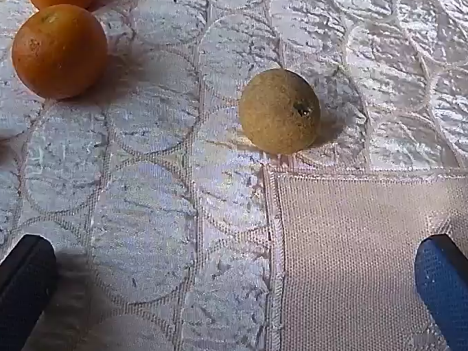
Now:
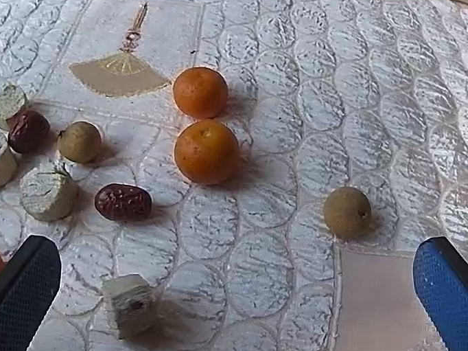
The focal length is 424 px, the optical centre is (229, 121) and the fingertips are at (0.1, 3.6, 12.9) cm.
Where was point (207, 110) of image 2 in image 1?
[70, 0]
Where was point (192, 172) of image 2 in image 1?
[33, 78]
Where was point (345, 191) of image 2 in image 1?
[270, 75]
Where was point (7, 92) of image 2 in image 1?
out of view
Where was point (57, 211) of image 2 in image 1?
out of view
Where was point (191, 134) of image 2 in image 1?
[28, 24]
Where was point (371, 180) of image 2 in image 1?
[317, 67]
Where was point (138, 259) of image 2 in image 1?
out of view
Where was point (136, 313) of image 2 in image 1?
out of view
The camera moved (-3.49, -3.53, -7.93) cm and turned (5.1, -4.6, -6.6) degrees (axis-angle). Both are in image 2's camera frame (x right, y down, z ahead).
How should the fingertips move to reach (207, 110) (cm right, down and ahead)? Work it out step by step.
In image 1: (70, 0)
Lens distortion: too large to triangulate
Depth ≈ 24.8 cm
Right of the camera = (x − centre x) × depth / focal length = (207 − 229) × 24.8 / 424 = -1.3 cm
Down from the camera = (y − centre y) × depth / focal length = (110 − 121) × 24.8 / 424 = -0.6 cm
From the fingertips = (right, down, depth) − fingertips = (-1.3, -0.6, 24.8) − (0.1, 3.6, 12.9) = (-1.4, -4.2, 11.9) cm
Between the fingers? no
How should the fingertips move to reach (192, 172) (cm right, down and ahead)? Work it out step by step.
In image 1: (33, 78)
Lens distortion: too large to triangulate
Depth ≈ 21.6 cm
Right of the camera = (x − centre x) × depth / focal length = (192 − 229) × 21.6 / 424 = -1.9 cm
Down from the camera = (y − centre y) × depth / focal length = (172 − 121) × 21.6 / 424 = 2.6 cm
From the fingertips = (right, down, depth) − fingertips = (-1.9, 2.6, 21.6) − (0.1, 3.6, 12.9) = (-2.0, -1.0, 8.7) cm
Between the fingers? no
